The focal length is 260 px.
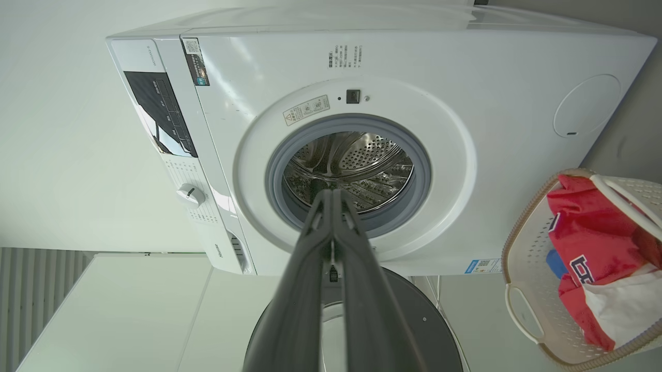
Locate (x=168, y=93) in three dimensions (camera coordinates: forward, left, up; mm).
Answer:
(408, 261, 146)

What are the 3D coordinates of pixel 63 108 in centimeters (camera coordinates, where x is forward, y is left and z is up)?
(104.7, 114.6, 32.4)

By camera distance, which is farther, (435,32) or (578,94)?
(578,94)

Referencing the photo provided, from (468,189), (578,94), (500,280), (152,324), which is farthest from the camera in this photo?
(152,324)

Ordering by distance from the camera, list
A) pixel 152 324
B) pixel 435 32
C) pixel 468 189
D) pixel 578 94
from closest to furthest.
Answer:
pixel 435 32 < pixel 578 94 < pixel 468 189 < pixel 152 324

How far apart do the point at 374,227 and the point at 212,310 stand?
1.204 meters

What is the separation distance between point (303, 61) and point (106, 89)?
110.1 cm

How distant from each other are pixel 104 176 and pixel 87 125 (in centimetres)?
30.0

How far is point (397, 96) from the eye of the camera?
41.4 cm

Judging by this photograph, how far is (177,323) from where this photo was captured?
1.333m

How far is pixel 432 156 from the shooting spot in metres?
0.488

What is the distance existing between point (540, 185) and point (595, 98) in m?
0.183

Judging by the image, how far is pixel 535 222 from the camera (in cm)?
48.8

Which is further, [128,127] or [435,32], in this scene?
[128,127]

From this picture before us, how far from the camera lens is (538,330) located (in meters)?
0.452

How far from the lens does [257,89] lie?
1.289 ft

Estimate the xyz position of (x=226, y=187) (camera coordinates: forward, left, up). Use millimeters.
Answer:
(528, 212, -9)

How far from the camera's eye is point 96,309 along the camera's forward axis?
1.399 m

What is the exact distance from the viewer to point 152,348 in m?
1.231

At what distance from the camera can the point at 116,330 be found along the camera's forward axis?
1.303 metres

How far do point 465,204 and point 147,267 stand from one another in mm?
1915

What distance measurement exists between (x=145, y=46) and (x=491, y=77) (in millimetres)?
518

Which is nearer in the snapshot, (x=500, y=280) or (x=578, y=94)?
(x=578, y=94)
